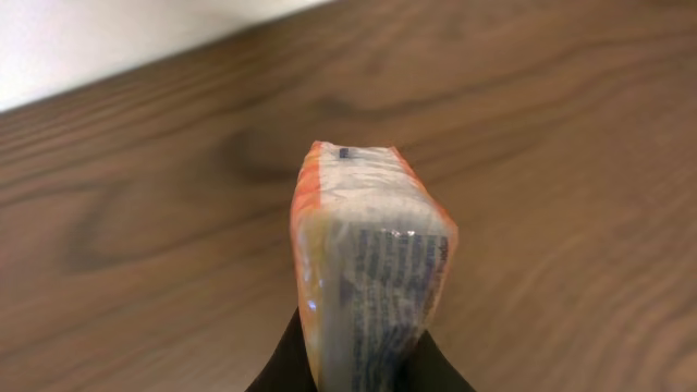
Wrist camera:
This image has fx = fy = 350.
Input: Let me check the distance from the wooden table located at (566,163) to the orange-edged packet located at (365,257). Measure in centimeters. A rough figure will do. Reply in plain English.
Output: I'd say 26 cm.
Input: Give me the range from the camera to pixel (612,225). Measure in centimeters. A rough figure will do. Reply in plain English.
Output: Looks like 26 cm.
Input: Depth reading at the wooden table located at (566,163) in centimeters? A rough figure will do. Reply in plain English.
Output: Its depth is about 26 cm.
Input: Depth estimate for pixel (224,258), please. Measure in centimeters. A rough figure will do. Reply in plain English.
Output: I'd say 20 cm.
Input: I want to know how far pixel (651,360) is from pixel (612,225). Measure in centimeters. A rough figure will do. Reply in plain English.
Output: Close to 9 cm.
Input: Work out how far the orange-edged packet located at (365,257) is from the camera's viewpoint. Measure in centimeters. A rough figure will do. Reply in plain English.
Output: Somewhere near 6 cm.
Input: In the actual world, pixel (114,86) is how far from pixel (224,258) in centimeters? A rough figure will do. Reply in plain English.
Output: Best guess: 12 cm.
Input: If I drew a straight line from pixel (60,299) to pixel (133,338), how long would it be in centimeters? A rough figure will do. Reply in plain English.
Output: Around 4 cm, point to point.
